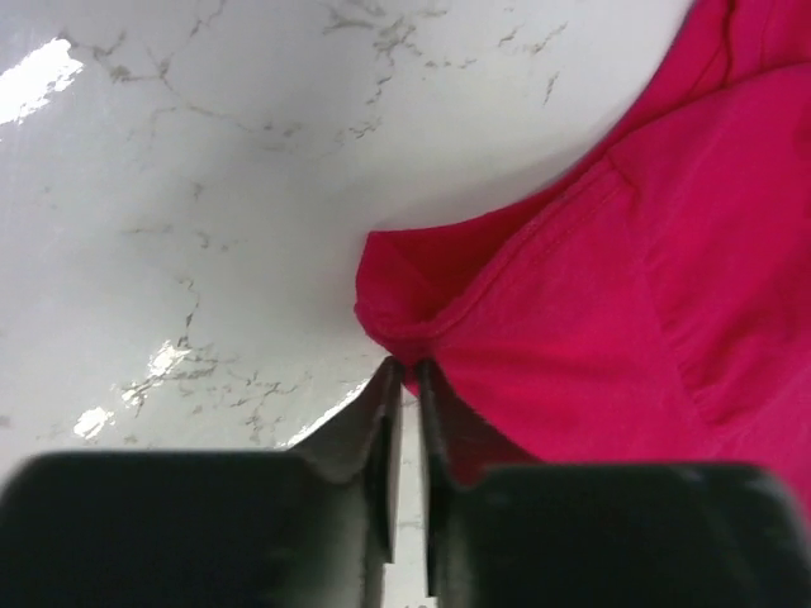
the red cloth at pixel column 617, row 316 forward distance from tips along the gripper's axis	0.039 m
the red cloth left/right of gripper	right
